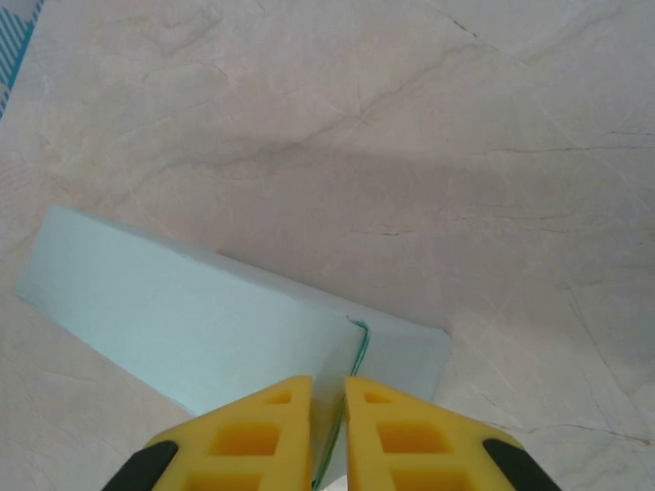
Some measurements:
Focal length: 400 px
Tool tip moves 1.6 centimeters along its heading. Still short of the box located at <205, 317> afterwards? yes
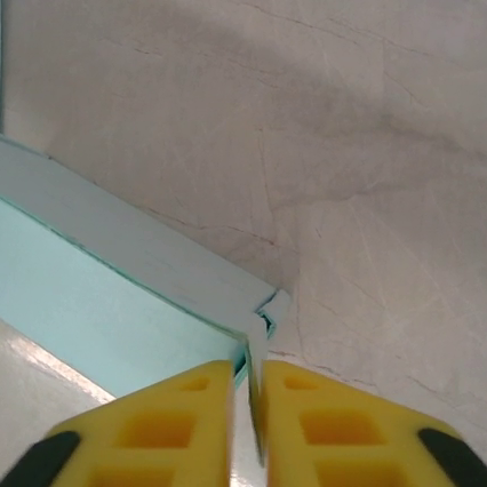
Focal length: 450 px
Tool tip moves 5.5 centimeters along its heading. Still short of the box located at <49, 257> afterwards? no
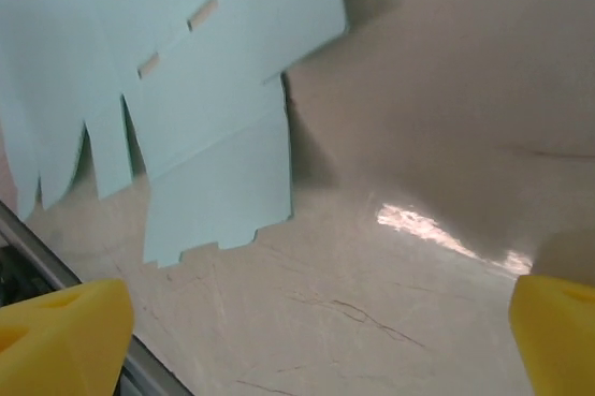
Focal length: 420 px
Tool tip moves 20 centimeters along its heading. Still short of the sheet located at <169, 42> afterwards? no
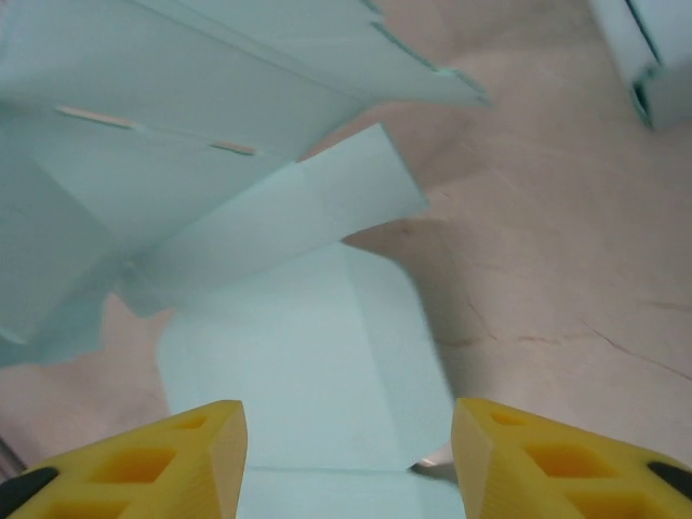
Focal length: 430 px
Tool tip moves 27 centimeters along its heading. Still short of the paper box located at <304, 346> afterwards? no
